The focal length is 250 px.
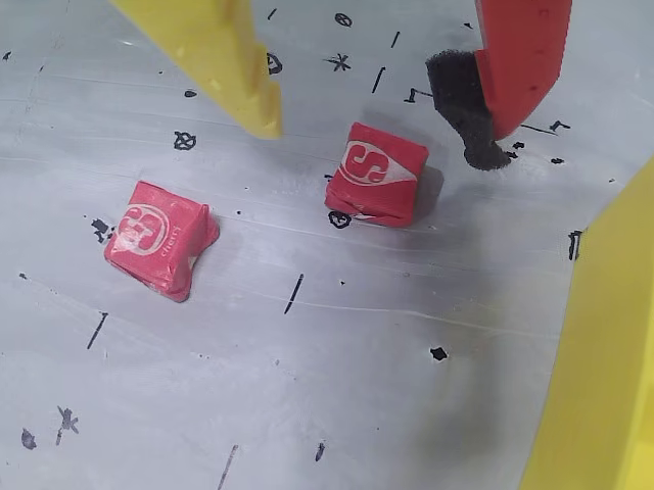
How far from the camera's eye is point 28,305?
120mm

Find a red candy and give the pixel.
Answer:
[375, 174]
